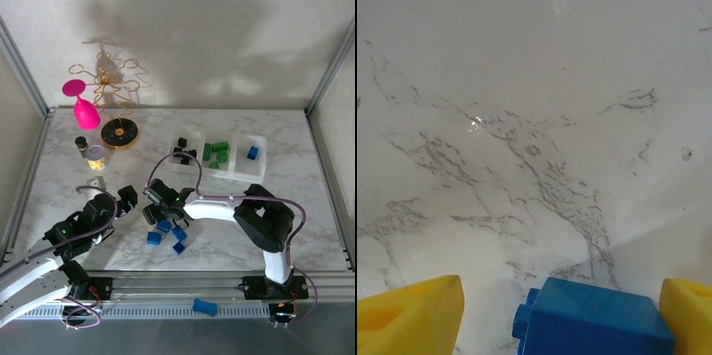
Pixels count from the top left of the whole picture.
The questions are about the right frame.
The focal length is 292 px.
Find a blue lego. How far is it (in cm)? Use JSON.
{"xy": [593, 324], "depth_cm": 7.5}
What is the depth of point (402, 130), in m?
0.12
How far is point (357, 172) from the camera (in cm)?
11.9
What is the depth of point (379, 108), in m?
0.12
